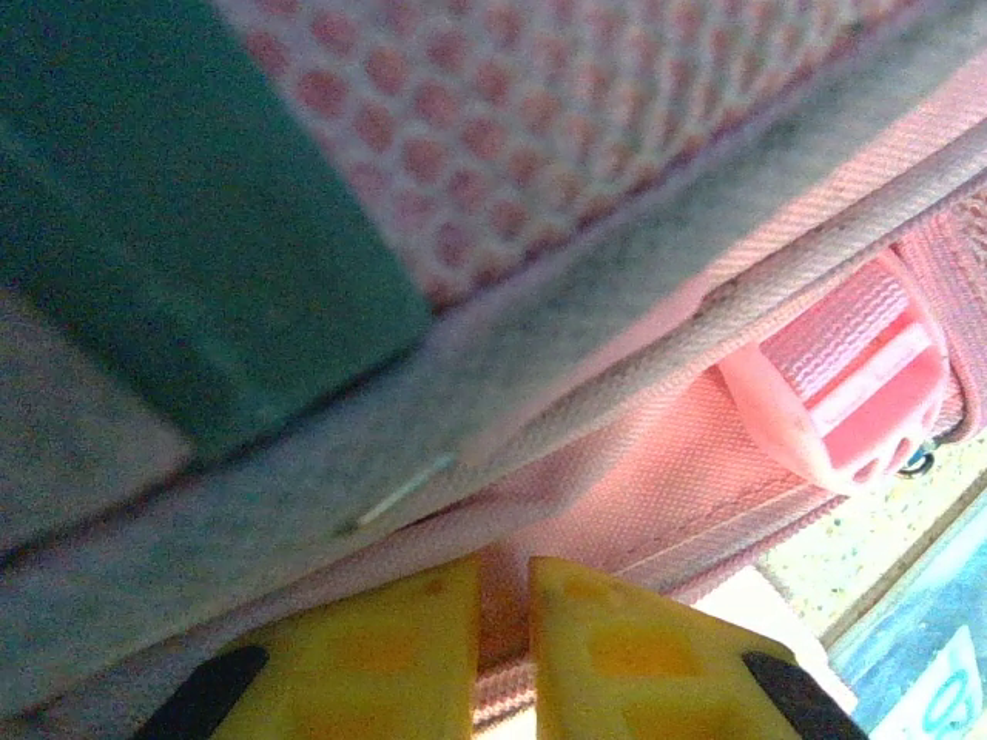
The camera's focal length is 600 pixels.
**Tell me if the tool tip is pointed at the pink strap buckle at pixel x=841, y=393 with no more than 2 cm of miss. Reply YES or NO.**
NO.

